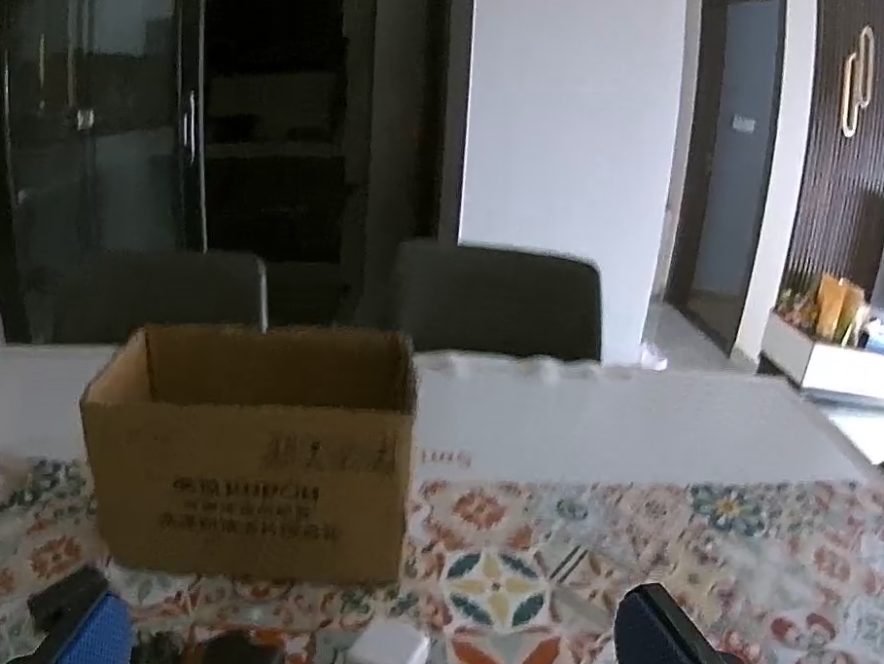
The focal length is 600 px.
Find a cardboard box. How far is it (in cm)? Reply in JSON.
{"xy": [240, 450], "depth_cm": 38.2}
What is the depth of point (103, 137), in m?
1.507
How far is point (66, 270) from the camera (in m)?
1.720
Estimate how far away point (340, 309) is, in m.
1.919
